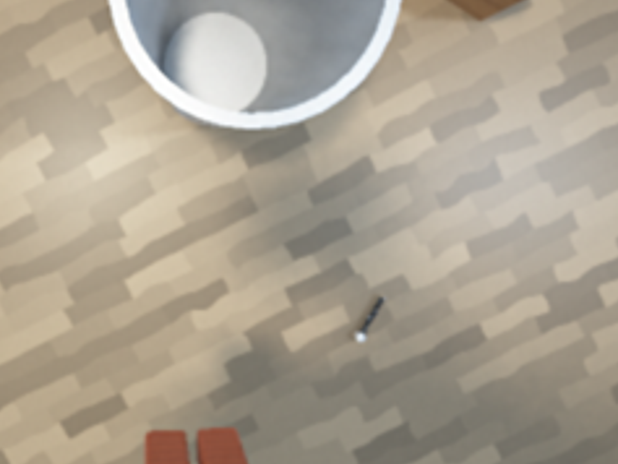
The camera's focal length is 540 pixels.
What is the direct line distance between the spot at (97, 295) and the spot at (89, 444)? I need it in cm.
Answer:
My estimate is 6.4 cm.
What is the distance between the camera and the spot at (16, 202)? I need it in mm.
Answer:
Around 197 mm.
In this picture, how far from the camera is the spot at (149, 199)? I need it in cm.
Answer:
Roughly 21.1 cm from the viewpoint.
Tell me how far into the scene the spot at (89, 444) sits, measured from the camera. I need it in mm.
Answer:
Around 214 mm.
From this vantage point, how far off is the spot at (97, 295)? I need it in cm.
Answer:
Depth: 20.9 cm.
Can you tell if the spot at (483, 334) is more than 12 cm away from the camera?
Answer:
yes
